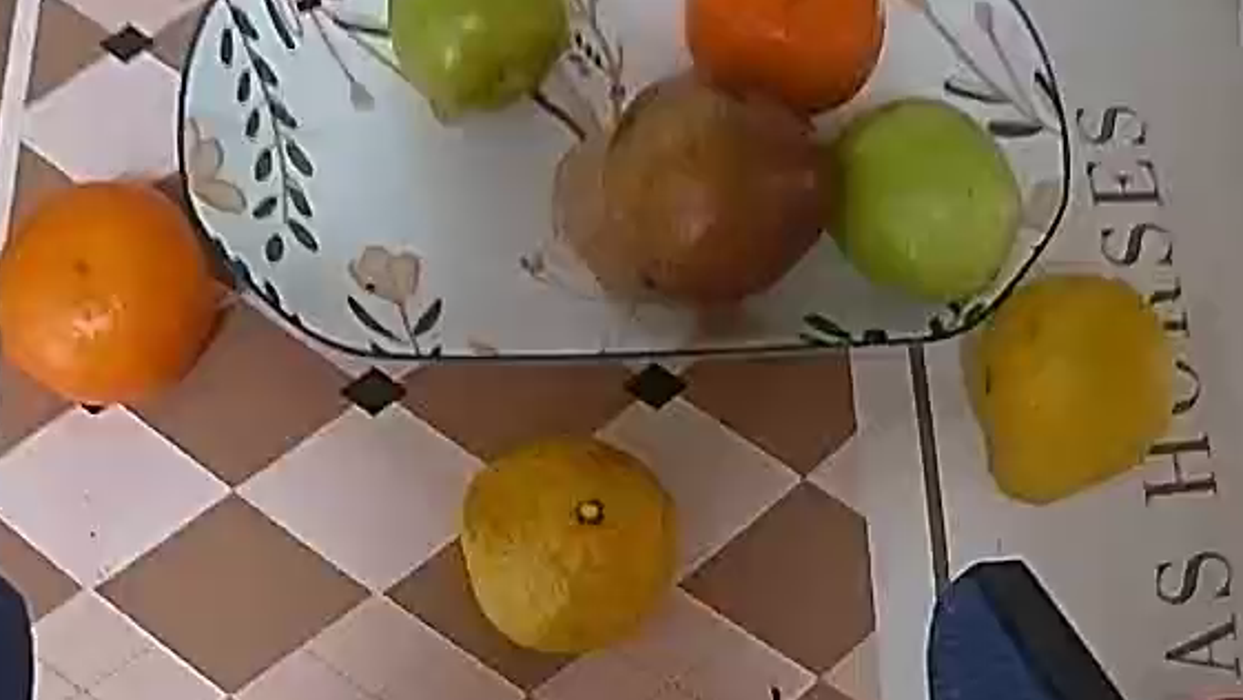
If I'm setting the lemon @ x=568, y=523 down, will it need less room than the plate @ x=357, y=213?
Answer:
Yes.
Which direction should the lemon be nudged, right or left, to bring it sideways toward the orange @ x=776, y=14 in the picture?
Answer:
Right.
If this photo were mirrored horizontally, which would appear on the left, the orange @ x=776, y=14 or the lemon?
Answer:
The orange.
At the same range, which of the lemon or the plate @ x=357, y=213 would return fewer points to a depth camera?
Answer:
The lemon.
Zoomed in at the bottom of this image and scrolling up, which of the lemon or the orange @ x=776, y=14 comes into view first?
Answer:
The lemon.
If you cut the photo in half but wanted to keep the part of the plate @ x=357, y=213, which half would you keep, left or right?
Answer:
Left.
